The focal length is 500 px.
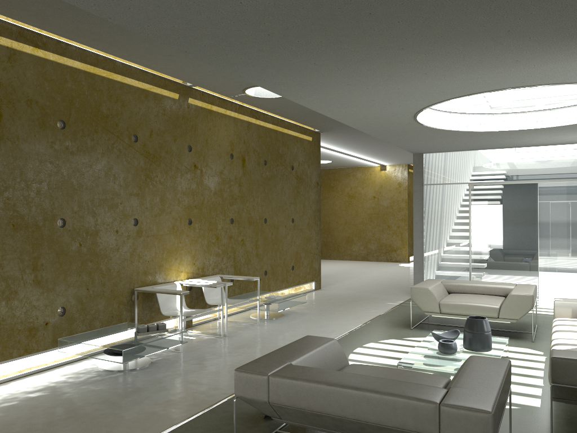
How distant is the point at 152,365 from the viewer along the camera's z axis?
16.7 ft

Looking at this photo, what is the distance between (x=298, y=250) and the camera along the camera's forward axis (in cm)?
967

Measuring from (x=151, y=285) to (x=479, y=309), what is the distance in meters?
4.08

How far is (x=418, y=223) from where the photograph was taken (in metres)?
9.36

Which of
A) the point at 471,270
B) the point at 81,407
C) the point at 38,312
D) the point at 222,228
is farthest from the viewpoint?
the point at 471,270

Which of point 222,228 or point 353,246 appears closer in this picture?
point 222,228

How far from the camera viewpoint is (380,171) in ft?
56.1

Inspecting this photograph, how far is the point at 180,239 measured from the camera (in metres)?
6.66

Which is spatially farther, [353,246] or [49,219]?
[353,246]

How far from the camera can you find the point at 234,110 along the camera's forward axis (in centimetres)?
780

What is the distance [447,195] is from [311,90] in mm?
5195

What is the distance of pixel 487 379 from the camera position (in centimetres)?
280

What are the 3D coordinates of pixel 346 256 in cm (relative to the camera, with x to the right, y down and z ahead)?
(205, 143, 1770)

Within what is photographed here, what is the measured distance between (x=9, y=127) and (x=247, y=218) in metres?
4.08

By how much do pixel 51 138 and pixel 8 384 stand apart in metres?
2.35

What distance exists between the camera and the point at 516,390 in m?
4.31

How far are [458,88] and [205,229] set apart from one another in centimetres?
396

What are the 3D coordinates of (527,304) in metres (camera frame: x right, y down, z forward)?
(2.86, 1.06, 5.99)

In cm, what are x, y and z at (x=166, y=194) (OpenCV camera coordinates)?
(-157, -28, 643)

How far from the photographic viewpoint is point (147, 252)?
241 inches

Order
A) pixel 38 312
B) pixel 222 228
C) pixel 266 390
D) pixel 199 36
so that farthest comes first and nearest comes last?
pixel 222 228
pixel 38 312
pixel 199 36
pixel 266 390

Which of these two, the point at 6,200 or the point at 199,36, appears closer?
the point at 199,36

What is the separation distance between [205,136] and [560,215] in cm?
586
